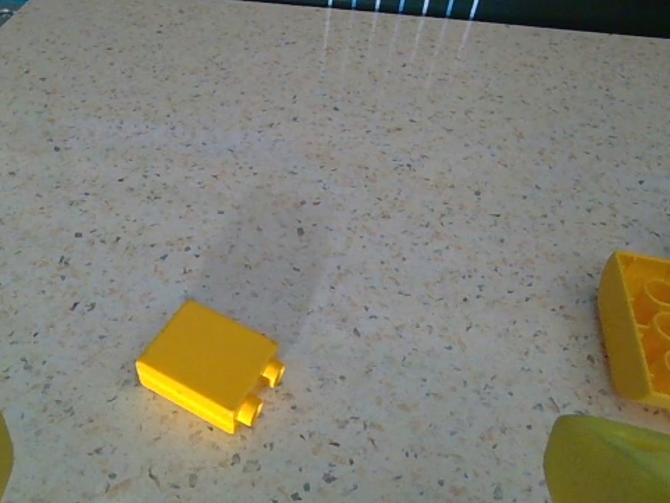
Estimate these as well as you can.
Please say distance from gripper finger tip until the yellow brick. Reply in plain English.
The distance separating the yellow brick from the fingertips is 8.6 cm.
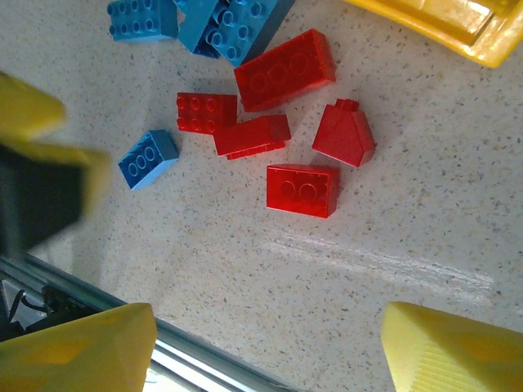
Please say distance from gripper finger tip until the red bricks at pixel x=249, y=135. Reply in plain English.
The distance separating the red bricks at pixel x=249, y=135 from the fingertips is 15.3 cm.
